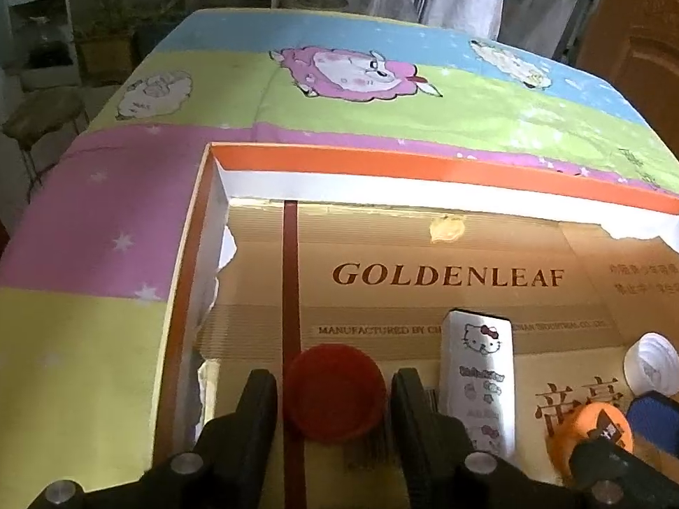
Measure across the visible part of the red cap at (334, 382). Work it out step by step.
Real size ≈ 3.1 cm
Edge pixels: (334, 344), (334, 442)
Apparent size = 442 - 344 = 98 px
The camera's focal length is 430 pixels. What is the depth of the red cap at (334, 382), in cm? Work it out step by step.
Distance from the camera = focal length * real size / apparent size = 430 * 3.1 / 98 = 13.6 cm
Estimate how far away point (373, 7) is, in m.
1.07
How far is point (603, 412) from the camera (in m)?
0.13
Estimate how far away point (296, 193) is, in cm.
19.6
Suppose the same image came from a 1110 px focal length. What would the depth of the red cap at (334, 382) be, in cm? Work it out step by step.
Distance from the camera = focal length * real size / apparent size = 1110 * 3.1 / 98 = 35.1 cm
